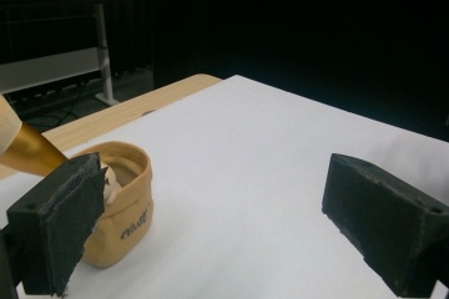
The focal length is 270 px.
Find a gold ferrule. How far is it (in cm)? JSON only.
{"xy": [33, 156], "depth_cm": 17.9}
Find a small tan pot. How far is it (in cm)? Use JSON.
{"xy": [124, 222], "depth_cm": 21.6}
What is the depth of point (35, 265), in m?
0.064
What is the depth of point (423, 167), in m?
0.381
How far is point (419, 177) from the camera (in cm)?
36.2
